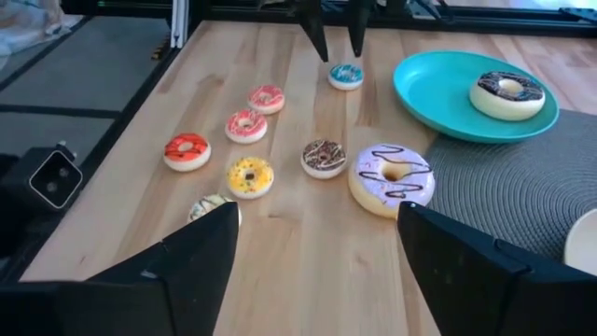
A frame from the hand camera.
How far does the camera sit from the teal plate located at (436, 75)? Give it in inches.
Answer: 17.8in.
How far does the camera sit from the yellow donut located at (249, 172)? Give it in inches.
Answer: 12.3in.
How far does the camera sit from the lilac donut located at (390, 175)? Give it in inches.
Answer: 12.2in.
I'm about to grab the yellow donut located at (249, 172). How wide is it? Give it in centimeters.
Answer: 4.5cm.
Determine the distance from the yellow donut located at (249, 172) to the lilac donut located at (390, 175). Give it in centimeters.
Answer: 14.4cm.
